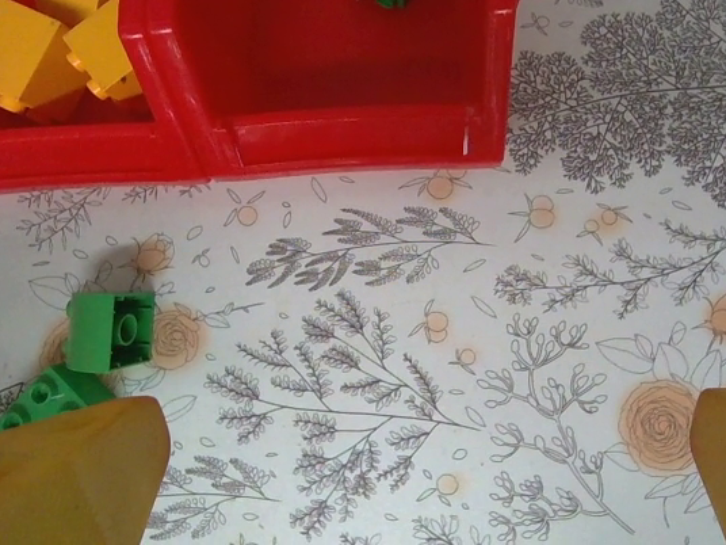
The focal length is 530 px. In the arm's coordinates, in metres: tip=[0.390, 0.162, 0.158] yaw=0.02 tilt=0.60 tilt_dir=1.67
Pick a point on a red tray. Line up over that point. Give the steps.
Red tray: pixel (325, 145)
Spot straight below the gripper: (444, 352)
Offset right in the image ≈ -0.044 m
Offset up in the image ≈ 0.083 m
Image right, in the arm's axes = (cos(yaw), sin(yaw)) = (cos(0.02), sin(0.02)) = (1.000, 0.020)
Image up, in the arm's axes = (-sin(yaw), cos(yaw)) = (-0.020, 1.000)
Move = offset right × image right + offset up × image up = -0.044 × (1.000, 0.020) + 0.083 × (-0.020, 1.000) = (-0.046, 0.082) m
Target = tip + move = (0.390, 0.162) + (-0.046, 0.082) = (0.344, 0.244) m
Distance to move = √((-0.046)² + 0.082²) = 0.094 m
Lined up to begin with (within 0.02 m)? 0.094 ≥ 0.02, so no
